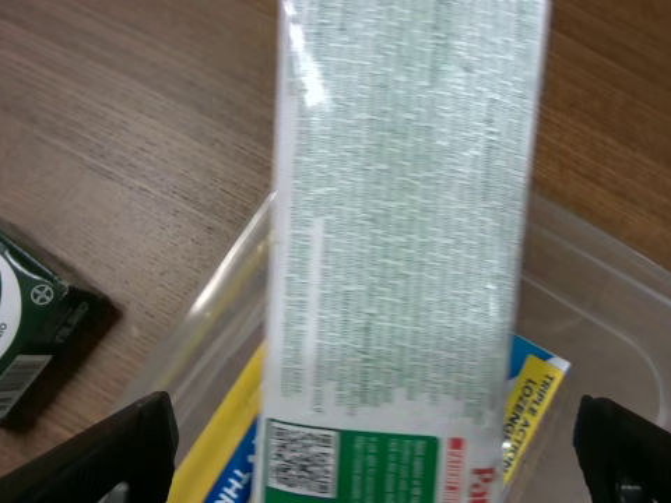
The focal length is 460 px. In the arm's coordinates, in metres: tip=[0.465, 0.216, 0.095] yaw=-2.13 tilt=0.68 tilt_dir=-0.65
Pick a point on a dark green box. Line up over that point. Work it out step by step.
Dark green box: pixel (20, 305)
Where the gripper would land: (386, 416)
Offset right in the image ≈ -0.135 m
Offset up in the image ≈ 0.031 m
Image right, in the arm's axes = (cos(yaw), sin(yaw)) = (cos(-2.13), sin(-2.13)) = (-0.531, -0.848)
Image up, in the arm's axes = (-sin(yaw), cos(yaw)) = (0.848, -0.531)
Move = offset right × image right + offset up × image up = -0.135 × (-0.531, -0.848) + 0.031 × (0.848, -0.531) = (0.098, 0.098) m
New position = tip + move = (0.465, 0.216) + (0.098, 0.098) = (0.563, 0.314) m
Distance to move = √(0.098² + 0.098²) = 0.139 m
Lined up to begin with (within 0.02 m)? 0.139 ≥ 0.02, so no
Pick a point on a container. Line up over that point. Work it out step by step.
Container: pixel (666, 355)
Where the gripper would land: (386, 416)
Offset right in the image ≈ 0.135 m
Offset up in the image ≈ 0.015 m
Image right, in the arm's axes = (cos(yaw), sin(yaw)) = (cos(-2.13), sin(-2.13)) = (-0.531, -0.848)
Image up, in the arm's axes = (-sin(yaw), cos(yaw)) = (0.848, -0.531)
Move = offset right × image right + offset up × image up = 0.135 × (-0.531, -0.848) + 0.015 × (0.848, -0.531) = (-0.059, -0.122) m
New position = tip + move = (0.465, 0.216) + (-0.059, -0.122) = (0.406, 0.094) m
Distance to move = √((-0.059)² + (-0.122)²) = 0.136 m
Lined up to begin with (within 0.02 m)? 0.136 ≥ 0.02, so no
